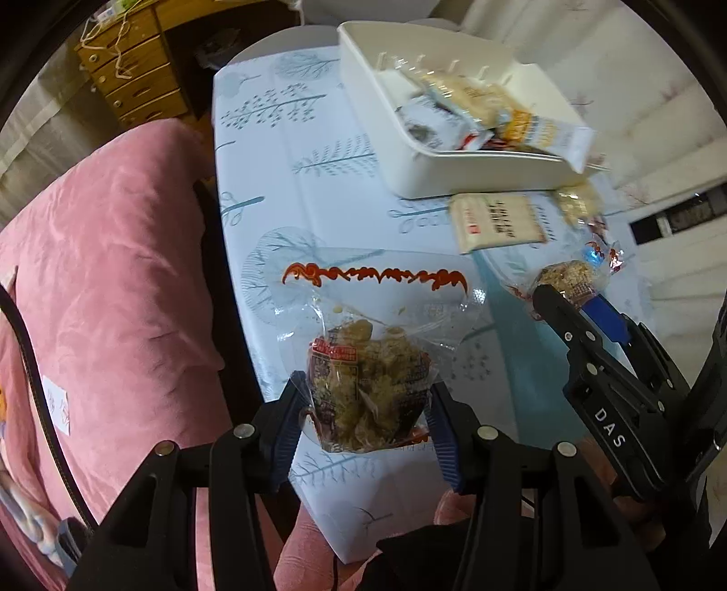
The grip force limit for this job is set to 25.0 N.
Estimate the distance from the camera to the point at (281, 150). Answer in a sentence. The camera is separated from the point at (281, 150) by 24.6 centimetres.
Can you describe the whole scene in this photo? A black gripper holds a clear plastic bag of brownish food over a table with a pale, leaf-patterned cover. A white bin with packaged items sits on the table, and a second black gripper marked DAS is on the right next to more packets. A pink cover lies to the left, with wooden drawers behind it and light curtains at the upper right.
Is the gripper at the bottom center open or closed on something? Closed on a clear bag
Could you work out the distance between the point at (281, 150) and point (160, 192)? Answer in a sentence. Measured point to point, the point at (281, 150) and point (160, 192) are 29.7 centimetres apart.
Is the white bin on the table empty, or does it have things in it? The white bin has several packaged items in it.
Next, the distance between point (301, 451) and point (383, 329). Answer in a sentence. In the real scene, point (301, 451) and point (383, 329) are separated by 16.8 centimetres, point to point.
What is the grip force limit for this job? The grip force limit is 25.0 N.
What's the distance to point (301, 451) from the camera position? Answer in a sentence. From the look of it, point (301, 451) is 20.9 centimetres from the camera.
